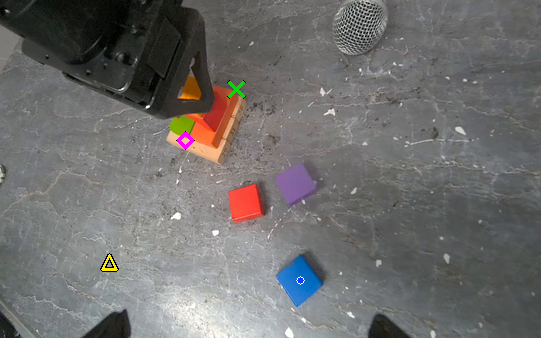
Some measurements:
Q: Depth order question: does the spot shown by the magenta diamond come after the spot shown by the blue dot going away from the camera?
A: Yep.
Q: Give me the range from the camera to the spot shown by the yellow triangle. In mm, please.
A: 271 mm.
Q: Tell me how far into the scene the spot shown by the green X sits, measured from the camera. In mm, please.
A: 300 mm.
